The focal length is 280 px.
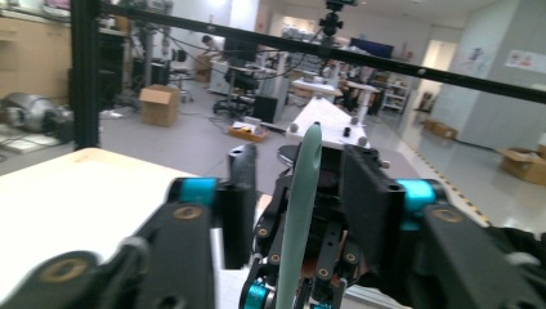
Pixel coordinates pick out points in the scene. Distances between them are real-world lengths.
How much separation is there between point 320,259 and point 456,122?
17.211ft

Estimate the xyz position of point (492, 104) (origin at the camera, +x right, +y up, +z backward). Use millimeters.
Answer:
(3260, 732, -4118)

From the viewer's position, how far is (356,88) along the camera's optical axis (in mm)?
5085

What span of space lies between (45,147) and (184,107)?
6.503 feet

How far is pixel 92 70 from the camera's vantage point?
122.8 cm

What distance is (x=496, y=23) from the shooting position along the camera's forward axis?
4.33 m

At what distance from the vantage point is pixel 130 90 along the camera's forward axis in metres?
3.50

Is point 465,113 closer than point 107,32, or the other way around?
point 107,32

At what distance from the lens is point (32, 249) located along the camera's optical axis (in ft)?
1.19

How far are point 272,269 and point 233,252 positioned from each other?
96 mm

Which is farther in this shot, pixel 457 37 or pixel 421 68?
pixel 457 37

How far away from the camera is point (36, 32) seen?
241.3 cm

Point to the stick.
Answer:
(299,213)

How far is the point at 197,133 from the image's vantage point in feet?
9.54

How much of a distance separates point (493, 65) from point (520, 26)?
58.5 centimetres

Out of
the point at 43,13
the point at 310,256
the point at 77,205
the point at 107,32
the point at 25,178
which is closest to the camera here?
the point at 310,256

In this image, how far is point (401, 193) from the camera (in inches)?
2.87

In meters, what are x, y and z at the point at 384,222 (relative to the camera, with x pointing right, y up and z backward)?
(0.030, -0.018, -0.074)
